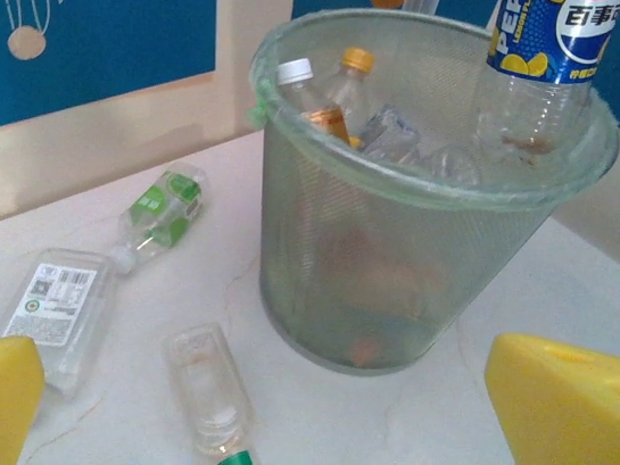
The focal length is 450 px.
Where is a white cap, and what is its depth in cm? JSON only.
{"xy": [123, 257], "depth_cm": 49.2}
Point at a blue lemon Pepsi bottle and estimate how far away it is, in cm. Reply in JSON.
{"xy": [560, 1], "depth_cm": 25.7}
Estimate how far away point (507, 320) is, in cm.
51.3
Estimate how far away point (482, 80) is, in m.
0.320
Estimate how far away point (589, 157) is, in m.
0.287
